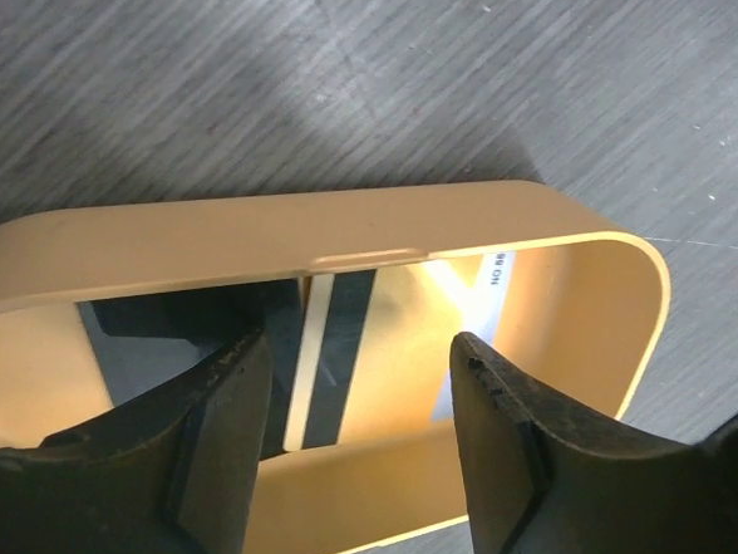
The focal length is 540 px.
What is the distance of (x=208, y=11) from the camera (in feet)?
0.369

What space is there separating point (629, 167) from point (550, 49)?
5.6 centimetres

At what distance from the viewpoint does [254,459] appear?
0.419 ft

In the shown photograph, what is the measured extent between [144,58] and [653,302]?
0.142 metres

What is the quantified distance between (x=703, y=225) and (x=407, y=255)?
0.158 m

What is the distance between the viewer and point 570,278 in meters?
0.175

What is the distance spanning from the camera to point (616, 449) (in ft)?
0.212

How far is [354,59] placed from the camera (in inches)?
5.07

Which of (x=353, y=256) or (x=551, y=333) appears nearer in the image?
(x=353, y=256)

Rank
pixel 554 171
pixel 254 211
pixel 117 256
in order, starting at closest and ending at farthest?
pixel 117 256, pixel 254 211, pixel 554 171

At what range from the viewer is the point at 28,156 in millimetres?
114

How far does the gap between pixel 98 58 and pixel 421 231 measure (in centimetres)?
7.7

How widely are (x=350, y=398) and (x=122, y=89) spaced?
11.2 centimetres

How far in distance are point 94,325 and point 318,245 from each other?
63 mm

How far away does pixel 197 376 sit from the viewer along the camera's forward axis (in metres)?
0.105

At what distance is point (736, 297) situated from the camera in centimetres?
24.7

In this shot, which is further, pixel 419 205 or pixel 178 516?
pixel 419 205

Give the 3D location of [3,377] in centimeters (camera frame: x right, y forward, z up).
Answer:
(-9.0, 13.3, -2.5)

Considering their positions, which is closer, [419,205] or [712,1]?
[419,205]

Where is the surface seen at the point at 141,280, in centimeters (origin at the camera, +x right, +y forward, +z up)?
(-4.0, 9.5, -0.1)

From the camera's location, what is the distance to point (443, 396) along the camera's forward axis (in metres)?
0.193

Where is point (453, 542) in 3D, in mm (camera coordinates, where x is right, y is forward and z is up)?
(42, 271, -132)

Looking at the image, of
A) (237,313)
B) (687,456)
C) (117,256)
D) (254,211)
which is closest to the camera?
(687,456)
